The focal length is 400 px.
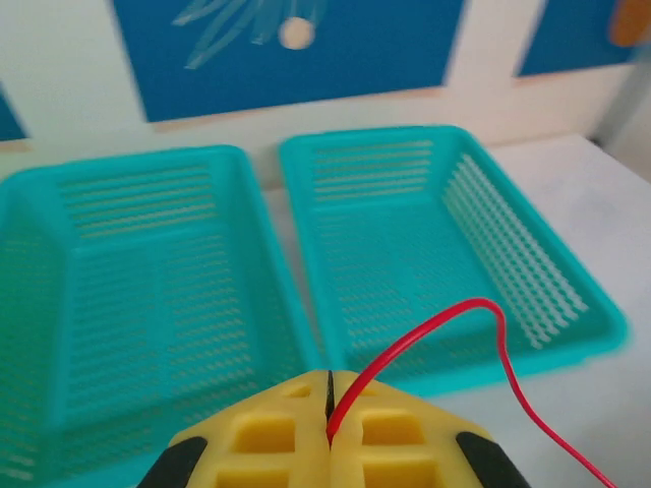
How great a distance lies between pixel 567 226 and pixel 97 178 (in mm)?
624

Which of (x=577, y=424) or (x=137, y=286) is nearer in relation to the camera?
(x=577, y=424)

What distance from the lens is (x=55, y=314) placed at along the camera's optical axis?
0.41 metres

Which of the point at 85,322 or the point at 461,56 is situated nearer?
the point at 85,322

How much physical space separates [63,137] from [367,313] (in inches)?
15.82

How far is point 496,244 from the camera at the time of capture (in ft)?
1.55

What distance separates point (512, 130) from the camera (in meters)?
0.70

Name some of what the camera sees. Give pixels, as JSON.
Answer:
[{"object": "single red wire", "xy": [463, 308]}]

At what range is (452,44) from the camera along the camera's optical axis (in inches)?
21.29

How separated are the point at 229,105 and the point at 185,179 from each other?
0.351 ft

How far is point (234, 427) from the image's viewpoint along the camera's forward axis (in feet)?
0.22

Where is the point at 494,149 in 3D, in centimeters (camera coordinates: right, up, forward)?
(29.7, 16.4, 70.0)

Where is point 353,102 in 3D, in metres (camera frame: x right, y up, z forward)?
(0.038, 0.195, 0.552)

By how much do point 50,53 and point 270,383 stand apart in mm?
393

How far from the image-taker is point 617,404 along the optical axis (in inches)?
15.56

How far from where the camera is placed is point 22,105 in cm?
41.8

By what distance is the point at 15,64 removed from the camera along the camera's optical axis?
0.39 m

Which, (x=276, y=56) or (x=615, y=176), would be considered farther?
(x=615, y=176)
